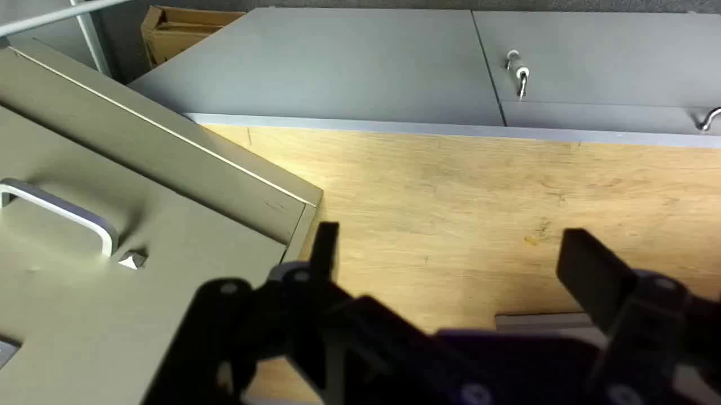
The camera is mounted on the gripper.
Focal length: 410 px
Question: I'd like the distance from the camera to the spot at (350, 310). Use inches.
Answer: 3.7 inches.

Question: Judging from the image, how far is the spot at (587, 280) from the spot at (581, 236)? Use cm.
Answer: 1.7 centimeters.

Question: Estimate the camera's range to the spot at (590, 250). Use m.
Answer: 0.138 meters.

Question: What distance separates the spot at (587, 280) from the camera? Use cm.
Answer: 13.9 centimeters.

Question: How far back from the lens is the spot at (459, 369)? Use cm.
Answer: 7.4 centimeters.

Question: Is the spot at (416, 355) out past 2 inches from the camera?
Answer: Yes.

